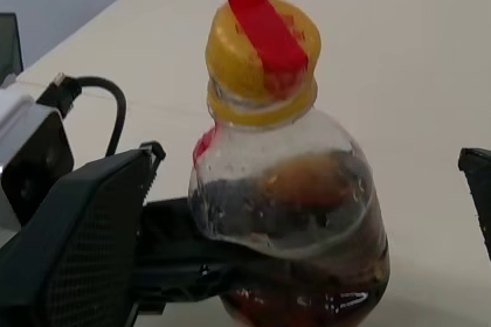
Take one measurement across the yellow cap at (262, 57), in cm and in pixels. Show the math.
Actual size ≈ 2.8 cm
Endpoints: (206, 57), (318, 57)
Size in pixels = 318 - 206 = 112 px
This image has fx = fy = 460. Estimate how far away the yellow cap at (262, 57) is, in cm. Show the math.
Distance from the camera = focal length × actual size / size in pixels = 460 × 2.8 / 112 = 11.5 cm
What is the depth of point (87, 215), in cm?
7.0
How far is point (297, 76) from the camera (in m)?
0.11
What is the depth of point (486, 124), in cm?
34.8
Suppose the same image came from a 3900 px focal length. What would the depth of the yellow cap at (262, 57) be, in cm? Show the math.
Distance from the camera = focal length × actual size / size in pixels = 3900 × 2.8 / 112 = 97.5 cm
